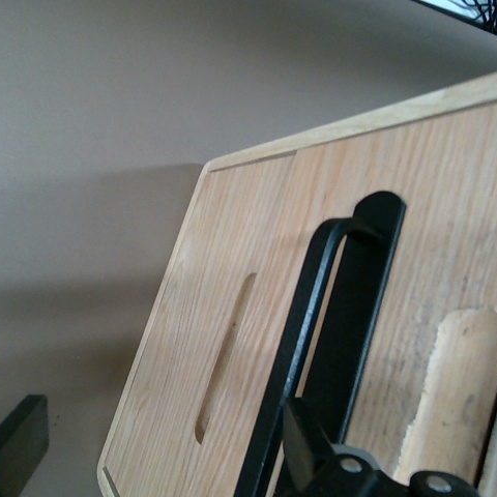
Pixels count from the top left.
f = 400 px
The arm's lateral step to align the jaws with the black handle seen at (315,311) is 6.1 cm right.
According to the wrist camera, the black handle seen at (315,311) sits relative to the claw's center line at 3.0 cm up.
